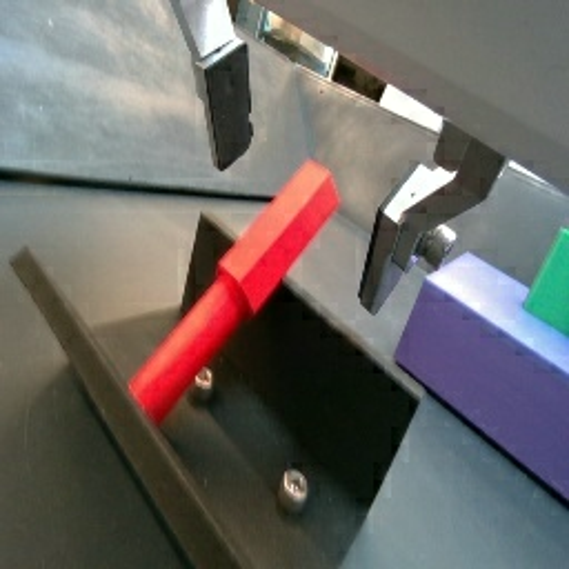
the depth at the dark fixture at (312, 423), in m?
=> 0.144 m
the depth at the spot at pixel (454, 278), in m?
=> 0.262 m
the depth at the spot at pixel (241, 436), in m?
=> 0.138 m
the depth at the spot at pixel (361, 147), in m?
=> 0.566 m
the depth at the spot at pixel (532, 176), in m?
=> 0.451 m
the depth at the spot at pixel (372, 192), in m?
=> 0.557 m
